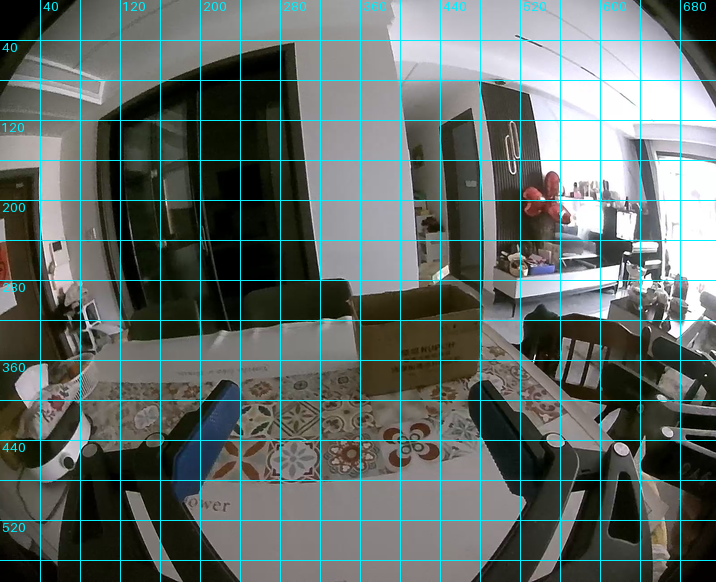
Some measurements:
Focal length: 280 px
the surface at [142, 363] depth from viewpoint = 0.679 m
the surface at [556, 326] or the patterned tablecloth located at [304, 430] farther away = the surface at [556, 326]
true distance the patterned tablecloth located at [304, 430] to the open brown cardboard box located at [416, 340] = 0.247 m
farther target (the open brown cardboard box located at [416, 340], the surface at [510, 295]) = the surface at [510, 295]
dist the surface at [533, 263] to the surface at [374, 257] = 1.635 m
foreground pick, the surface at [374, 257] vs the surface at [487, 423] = the surface at [487, 423]
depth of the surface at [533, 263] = 2.145 m
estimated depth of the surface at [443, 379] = 0.505 m
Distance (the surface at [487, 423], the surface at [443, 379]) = 0.447 m
